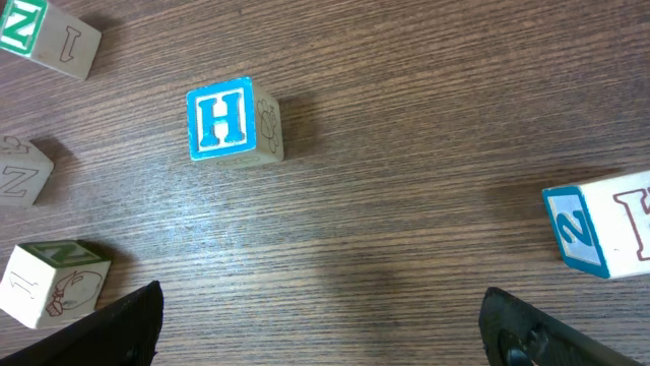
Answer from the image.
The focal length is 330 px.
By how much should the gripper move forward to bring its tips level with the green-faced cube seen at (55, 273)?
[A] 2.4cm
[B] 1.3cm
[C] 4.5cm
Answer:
C
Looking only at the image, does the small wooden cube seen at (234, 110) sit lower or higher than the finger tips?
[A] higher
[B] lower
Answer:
A
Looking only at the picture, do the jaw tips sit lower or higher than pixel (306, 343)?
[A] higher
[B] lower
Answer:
A
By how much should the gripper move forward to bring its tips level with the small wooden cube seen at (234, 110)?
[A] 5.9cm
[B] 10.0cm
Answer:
A
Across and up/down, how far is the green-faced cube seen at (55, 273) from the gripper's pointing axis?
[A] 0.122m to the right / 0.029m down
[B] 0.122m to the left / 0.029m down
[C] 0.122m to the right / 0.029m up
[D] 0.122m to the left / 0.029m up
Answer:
B
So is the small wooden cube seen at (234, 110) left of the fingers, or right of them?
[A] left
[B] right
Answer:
A
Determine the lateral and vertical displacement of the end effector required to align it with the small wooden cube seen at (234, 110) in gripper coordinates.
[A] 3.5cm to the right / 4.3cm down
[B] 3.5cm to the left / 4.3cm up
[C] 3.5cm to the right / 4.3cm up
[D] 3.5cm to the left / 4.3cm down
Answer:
B
